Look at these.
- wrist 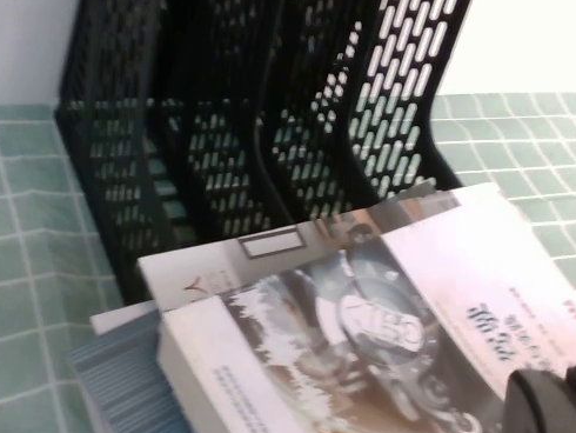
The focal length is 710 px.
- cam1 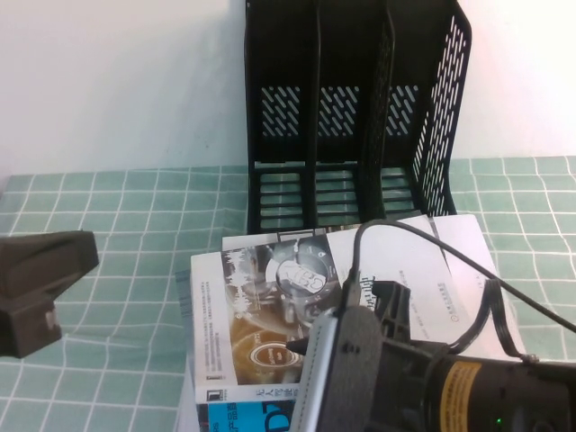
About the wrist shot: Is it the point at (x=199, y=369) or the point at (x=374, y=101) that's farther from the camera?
point at (x=374, y=101)
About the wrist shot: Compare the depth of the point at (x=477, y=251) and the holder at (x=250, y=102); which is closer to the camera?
point at (x=477, y=251)
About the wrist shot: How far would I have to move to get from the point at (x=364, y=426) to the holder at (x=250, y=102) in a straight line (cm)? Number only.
28.0
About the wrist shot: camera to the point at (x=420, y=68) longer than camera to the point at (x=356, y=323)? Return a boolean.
True
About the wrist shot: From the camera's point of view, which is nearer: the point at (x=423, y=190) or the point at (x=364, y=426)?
point at (x=364, y=426)
